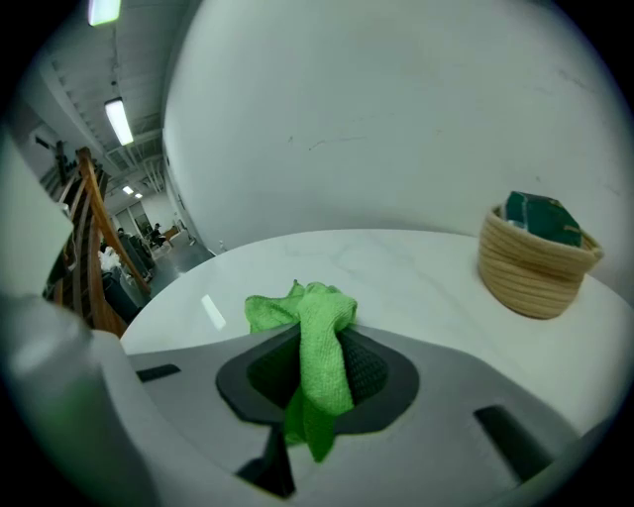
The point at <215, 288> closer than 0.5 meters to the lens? Yes.
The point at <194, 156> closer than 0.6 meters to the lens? No.
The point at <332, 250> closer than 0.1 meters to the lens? No.
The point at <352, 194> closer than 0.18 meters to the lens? No.
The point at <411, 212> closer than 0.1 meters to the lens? No.
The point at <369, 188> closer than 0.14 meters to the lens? No.
